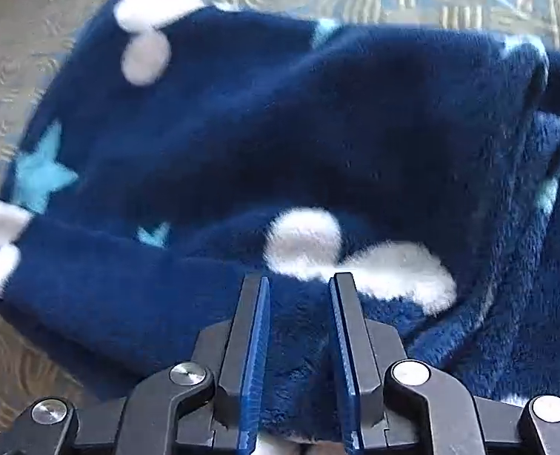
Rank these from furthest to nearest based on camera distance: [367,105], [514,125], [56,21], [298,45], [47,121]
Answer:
[56,21] > [47,121] > [298,45] > [367,105] > [514,125]

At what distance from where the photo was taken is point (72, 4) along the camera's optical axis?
41.0 cm

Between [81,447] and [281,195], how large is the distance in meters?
0.12

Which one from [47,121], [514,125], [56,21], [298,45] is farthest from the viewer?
[56,21]

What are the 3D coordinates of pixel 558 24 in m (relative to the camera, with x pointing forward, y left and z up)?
(0.202, -0.156, 0.108)

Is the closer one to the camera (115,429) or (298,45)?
(115,429)

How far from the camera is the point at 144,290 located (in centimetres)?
17.2

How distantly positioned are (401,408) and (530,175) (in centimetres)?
10.1

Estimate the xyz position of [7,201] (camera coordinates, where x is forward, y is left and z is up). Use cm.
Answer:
(22.2, 15.1, 1.0)

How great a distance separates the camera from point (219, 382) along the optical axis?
86 millimetres

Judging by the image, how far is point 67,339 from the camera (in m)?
0.18

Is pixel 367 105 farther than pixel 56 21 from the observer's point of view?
No

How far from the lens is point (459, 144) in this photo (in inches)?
5.52

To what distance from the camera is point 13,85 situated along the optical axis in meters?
0.39

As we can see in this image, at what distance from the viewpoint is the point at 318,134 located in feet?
0.55

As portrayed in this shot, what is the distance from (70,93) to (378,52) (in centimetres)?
17.1

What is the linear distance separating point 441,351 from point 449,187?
0.05m

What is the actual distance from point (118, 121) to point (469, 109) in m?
0.16

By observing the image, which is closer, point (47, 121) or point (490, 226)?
point (490, 226)

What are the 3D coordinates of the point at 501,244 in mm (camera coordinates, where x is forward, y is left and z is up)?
(135, -71, -7)

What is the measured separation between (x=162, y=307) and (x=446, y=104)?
0.12m

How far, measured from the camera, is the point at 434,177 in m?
0.14

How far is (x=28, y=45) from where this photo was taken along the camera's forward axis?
1.358ft
